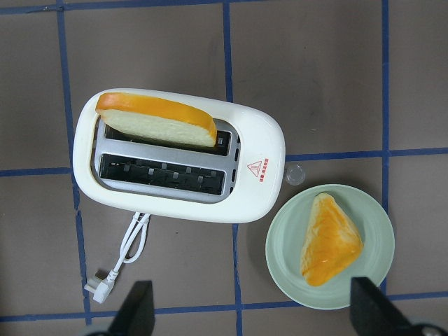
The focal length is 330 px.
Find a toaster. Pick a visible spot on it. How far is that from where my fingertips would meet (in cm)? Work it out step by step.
Where the fingertips would meet: pixel (249, 285), depth ≈ 16.0 cm
Toaster: pixel (227, 182), depth ≈ 34.2 cm
Forward = object depth − fingertip depth = 34.2 − 16.0 = 18.2 cm
Right of the fingertips ≈ -0.9 cm
Down from the fingertips ≈ -4.3 cm
Total distance = √(forward² + right² + down²) = √(18.2² + (-0.9)² + (-4.3)²) = 18.7 cm
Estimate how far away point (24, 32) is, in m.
0.476
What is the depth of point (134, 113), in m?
0.257
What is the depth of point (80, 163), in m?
0.333
